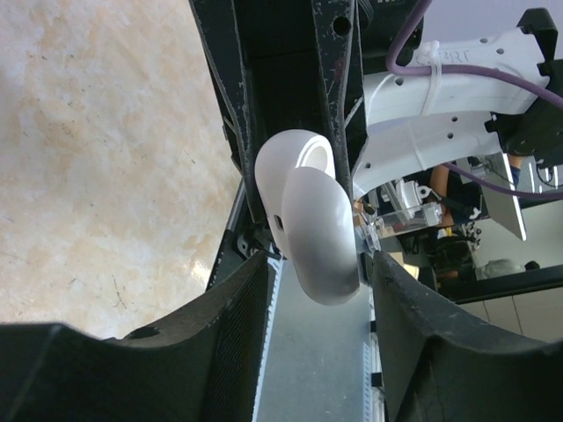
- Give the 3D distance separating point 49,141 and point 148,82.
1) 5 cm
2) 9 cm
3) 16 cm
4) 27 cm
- 3
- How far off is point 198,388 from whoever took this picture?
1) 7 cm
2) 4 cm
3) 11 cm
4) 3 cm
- 1
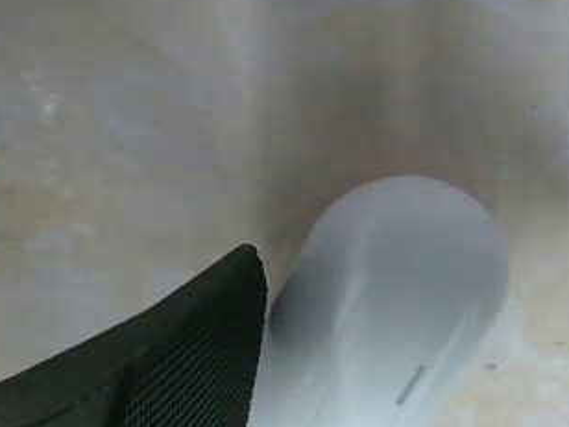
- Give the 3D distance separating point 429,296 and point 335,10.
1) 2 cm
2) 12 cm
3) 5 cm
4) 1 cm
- 3
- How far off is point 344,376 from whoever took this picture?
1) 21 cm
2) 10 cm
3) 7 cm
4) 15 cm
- 4
